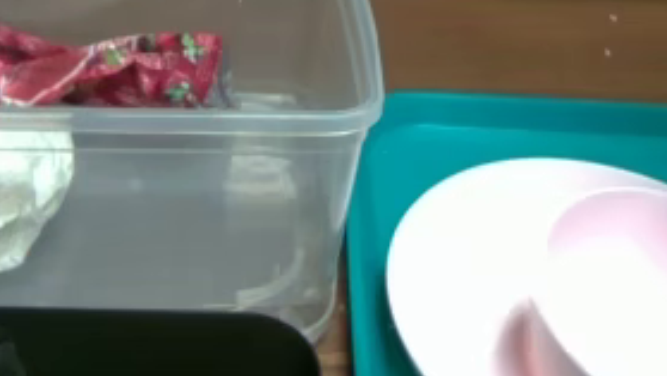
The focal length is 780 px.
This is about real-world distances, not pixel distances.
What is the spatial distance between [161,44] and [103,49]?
1.14 inches

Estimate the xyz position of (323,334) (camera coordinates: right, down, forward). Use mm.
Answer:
(-3, 56, 316)

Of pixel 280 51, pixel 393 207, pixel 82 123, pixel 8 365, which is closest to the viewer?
pixel 8 365

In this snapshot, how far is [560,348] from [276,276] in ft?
0.36

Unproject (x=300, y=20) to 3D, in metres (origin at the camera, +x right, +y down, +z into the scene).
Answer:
(-0.017, -0.088, 0.405)

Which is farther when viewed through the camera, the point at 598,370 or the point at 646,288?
the point at 646,288

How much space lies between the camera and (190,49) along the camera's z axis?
363 mm

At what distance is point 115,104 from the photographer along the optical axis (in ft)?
1.22

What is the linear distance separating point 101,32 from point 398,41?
0.20 meters

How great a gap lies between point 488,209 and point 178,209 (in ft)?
0.51

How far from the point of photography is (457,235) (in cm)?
34.7

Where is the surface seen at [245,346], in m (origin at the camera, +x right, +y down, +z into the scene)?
(-0.028, 0.051, 0.266)

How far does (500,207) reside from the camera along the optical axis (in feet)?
1.20

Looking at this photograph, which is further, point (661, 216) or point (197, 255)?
point (661, 216)

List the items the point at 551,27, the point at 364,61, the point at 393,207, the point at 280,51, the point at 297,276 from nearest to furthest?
the point at 364,61, the point at 297,276, the point at 393,207, the point at 280,51, the point at 551,27

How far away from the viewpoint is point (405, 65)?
1.647 ft

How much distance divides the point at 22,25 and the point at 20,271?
178 mm

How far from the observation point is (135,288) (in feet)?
0.97

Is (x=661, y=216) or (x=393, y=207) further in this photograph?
(x=393, y=207)

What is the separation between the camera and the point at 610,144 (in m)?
0.44

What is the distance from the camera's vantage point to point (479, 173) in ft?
1.21

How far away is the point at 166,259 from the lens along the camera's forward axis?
0.29m

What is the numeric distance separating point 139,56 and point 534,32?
314 millimetres
